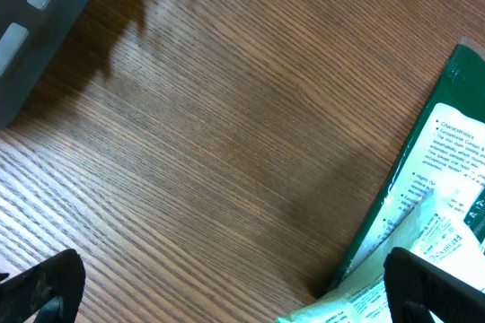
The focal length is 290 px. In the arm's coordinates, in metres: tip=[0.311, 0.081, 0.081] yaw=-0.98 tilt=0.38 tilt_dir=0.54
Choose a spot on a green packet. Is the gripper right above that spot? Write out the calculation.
Green packet: pixel (467, 128)
Spot straight below the gripper: (231, 203)
Error right in the picture ≈ 0.142 m
Error up in the picture ≈ 0.049 m
Picture right, in the arm's axes = (cos(yaw), sin(yaw)) = (cos(-0.98), sin(-0.98)) = (0.557, -0.830)
Picture up, in the arm's axes = (-sin(yaw), cos(yaw)) = (0.830, 0.557)
Move = error right × picture right + error up × picture up = 0.142 × (0.557, -0.830) + 0.049 × (0.830, 0.557) = (0.120, -0.091) m
Goal = tip + move = (0.311, 0.081) + (0.120, -0.091) = (0.431, -0.010) m
Length of the move = √(0.120² + (-0.091)²) = 0.151 m
Lined up (within 0.02 m)? 0.151 ≥ 0.02, so no
